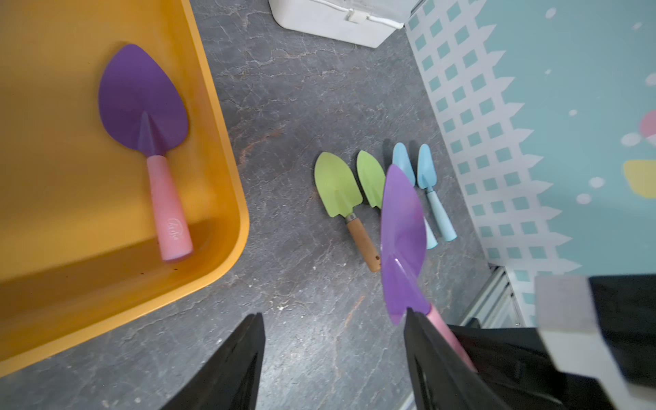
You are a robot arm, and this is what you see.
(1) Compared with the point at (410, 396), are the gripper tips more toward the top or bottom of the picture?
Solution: The gripper tips are closer to the top edge than the point at (410, 396).
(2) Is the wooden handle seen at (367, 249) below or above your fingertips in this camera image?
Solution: In the camera image, the wooden handle seen at (367, 249) is above the fingertips.
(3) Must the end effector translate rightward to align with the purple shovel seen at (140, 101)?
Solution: no
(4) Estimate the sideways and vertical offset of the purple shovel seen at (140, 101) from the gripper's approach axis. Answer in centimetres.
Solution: It's 20.0 cm to the left and 6.5 cm up.
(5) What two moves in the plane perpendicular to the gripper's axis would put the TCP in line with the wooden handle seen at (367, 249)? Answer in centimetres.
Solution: The in-plane displacement from the gripper axis to the wooden handle seen at (367, 249) amounts to 5.6 cm to the right and 13.3 cm down.
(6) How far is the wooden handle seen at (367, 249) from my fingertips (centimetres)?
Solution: Something like 25.9 cm.
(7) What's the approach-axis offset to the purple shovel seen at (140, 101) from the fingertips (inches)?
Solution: 7.7 in ahead.
